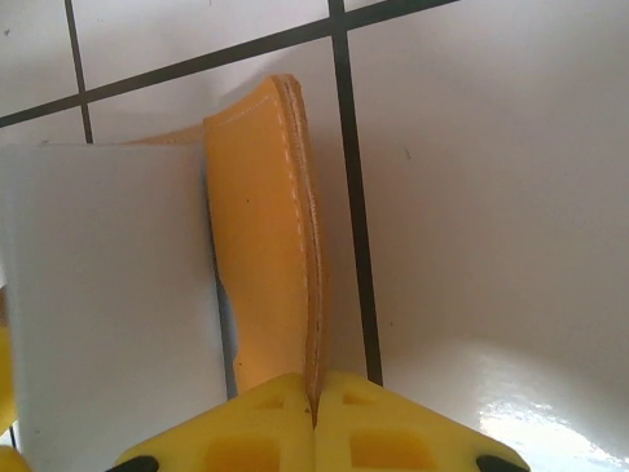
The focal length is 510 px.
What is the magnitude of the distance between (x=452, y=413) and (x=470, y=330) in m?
0.020

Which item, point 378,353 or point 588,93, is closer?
point 588,93

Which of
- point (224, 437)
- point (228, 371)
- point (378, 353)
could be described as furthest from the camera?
point (228, 371)

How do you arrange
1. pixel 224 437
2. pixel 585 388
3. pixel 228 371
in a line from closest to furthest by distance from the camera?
pixel 224 437
pixel 585 388
pixel 228 371

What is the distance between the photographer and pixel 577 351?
96 mm

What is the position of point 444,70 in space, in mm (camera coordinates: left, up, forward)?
(-26, 33, 100)

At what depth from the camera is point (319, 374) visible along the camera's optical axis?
3.50 inches

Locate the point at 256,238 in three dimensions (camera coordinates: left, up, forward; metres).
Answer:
(0.013, -0.001, 0.113)

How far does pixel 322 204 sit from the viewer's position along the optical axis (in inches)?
4.78

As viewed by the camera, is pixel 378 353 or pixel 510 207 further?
pixel 378 353

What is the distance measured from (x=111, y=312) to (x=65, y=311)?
11 millimetres

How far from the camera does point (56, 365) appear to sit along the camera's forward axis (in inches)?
3.86

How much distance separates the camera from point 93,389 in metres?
0.105

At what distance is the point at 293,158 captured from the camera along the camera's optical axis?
93 mm

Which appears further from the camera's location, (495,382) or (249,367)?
(249,367)

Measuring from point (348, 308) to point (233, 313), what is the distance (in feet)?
0.099

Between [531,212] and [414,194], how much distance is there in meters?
0.023

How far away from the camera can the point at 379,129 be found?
110 millimetres

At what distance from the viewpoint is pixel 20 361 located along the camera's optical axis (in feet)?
0.304

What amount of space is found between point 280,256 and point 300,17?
5.6 centimetres

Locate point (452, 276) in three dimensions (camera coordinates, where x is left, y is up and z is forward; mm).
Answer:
(-29, -8, 107)

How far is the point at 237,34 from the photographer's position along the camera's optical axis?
0.126m
